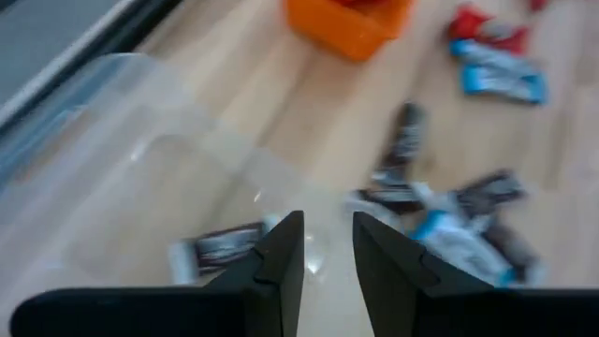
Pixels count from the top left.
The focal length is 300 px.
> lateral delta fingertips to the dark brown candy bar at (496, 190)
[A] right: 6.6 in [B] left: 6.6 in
A
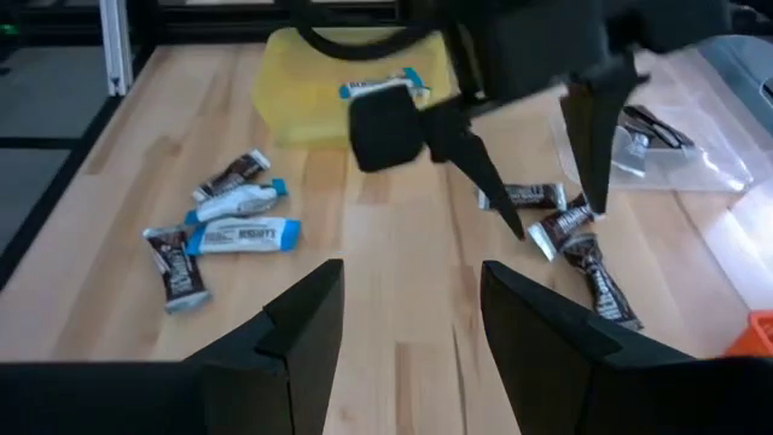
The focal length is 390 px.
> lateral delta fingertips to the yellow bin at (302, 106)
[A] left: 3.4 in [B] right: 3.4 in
A
